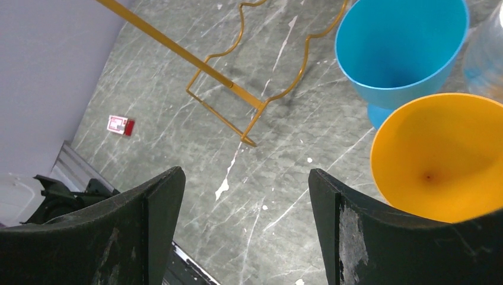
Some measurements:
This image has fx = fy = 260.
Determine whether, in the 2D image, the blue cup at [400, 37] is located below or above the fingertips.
Above.
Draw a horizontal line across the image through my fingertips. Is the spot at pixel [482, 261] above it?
No.
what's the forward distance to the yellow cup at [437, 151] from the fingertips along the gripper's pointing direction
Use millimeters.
48 millimeters.
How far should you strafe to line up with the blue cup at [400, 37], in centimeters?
13.3 centimeters to the right.
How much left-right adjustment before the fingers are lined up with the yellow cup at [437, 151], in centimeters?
15.5 centimeters to the right.
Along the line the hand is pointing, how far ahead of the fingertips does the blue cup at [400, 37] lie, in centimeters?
13.5 centimeters.
